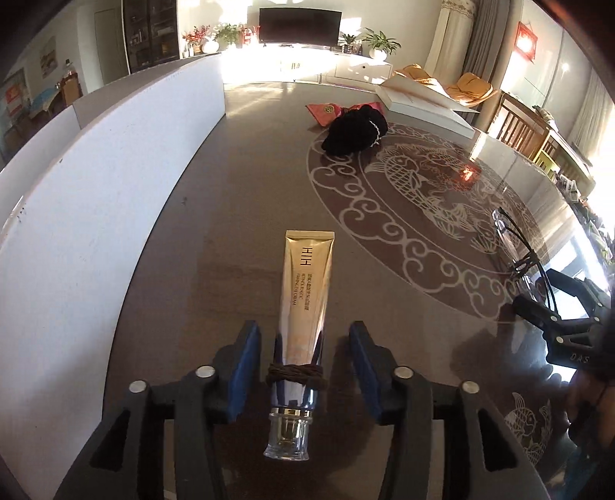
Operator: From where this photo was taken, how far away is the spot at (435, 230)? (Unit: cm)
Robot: 18.3 cm
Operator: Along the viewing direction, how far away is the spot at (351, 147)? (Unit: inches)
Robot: 9.6 in
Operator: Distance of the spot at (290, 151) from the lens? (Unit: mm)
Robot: 229 mm
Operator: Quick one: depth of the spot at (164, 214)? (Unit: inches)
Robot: 6.8 in
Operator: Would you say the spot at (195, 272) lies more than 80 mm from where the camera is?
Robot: yes
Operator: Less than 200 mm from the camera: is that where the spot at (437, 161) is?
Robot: no
